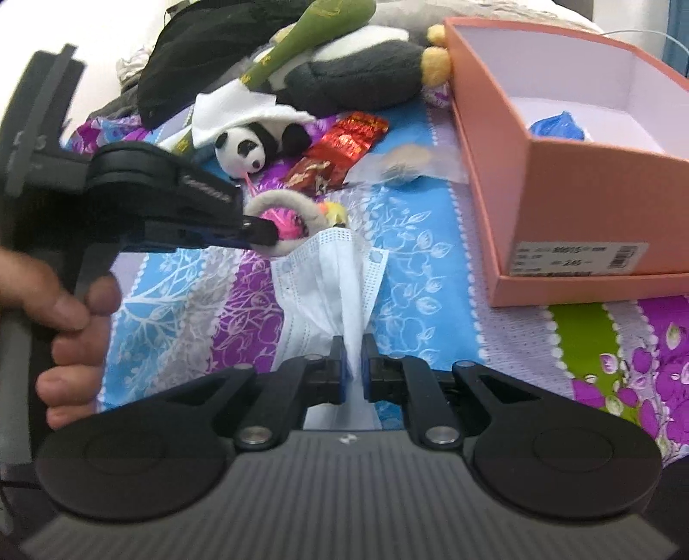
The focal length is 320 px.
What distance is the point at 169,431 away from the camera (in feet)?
0.166

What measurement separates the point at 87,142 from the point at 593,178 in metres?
1.018

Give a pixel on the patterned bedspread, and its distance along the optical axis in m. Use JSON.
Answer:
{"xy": [413, 258], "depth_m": 0.221}

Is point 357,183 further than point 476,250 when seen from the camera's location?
Yes

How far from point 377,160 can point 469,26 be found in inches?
9.14

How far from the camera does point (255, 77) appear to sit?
34.0 cm

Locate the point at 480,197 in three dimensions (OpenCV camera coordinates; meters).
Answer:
(0.094, -0.048, 0.213)

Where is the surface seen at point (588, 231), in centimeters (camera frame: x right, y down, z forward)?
(12.1, -1.7, 12.9)

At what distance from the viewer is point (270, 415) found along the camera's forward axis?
6.2 centimetres

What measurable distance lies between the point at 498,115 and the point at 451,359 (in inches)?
5.51

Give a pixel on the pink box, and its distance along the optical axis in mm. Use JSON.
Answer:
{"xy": [560, 206], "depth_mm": 123}

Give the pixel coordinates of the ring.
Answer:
(280, 202)

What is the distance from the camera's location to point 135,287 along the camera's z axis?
268mm

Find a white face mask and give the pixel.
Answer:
(331, 275)

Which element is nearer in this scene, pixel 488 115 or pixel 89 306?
pixel 89 306

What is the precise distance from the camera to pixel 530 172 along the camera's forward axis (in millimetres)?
114

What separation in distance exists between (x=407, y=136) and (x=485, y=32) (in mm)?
192

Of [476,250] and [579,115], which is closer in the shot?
[476,250]

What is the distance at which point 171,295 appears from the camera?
0.255m

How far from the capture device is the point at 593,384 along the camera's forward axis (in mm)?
143

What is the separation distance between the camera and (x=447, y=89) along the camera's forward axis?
13.18 inches
